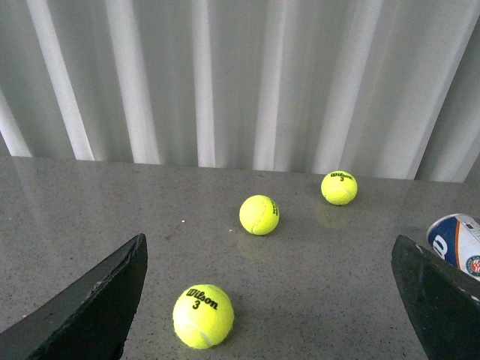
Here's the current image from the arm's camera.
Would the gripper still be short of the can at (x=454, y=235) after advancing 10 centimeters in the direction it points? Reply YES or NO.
YES

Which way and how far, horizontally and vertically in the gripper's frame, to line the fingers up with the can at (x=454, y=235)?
11.7 inches to the right; 8.1 inches down

